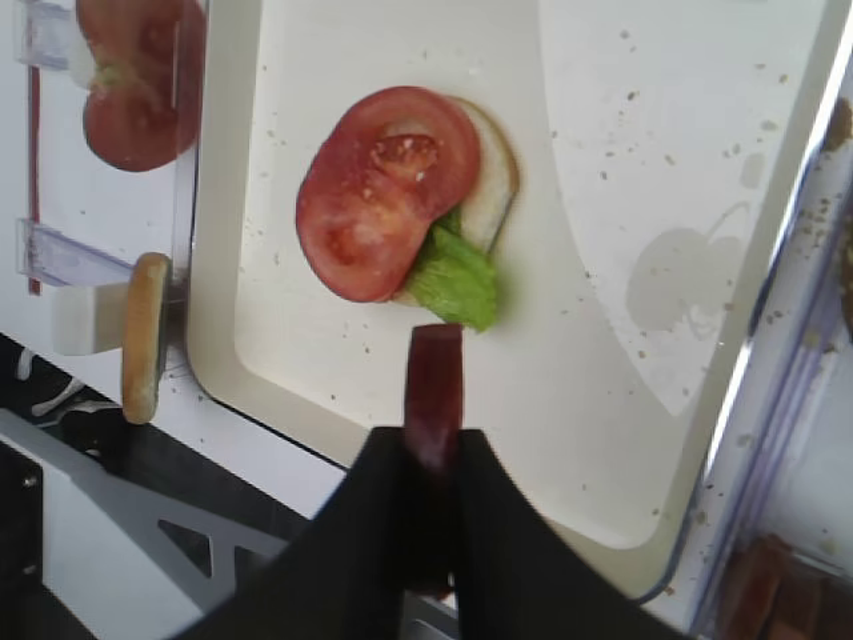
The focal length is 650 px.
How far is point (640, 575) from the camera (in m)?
0.250
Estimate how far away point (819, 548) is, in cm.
22.9
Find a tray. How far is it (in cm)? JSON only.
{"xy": [661, 159], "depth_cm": 23.2}
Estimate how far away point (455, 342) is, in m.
0.118
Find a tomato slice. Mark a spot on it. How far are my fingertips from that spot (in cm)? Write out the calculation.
Where the fingertips would meet: at (429, 479), depth ≈ 11.9 cm
Tomato slice: at (397, 160), depth ≈ 25.9 cm
Ahead = object depth − fingertip depth = 25.9 − 11.9 = 14.0 cm
Right of the fingertips ≈ -1.3 cm
Down from the fingertips ≈ -8.8 cm
Distance = √(ahead² + right² + down²) = √(14.0² + (-1.3)² + (-8.8)²) = 16.6 cm
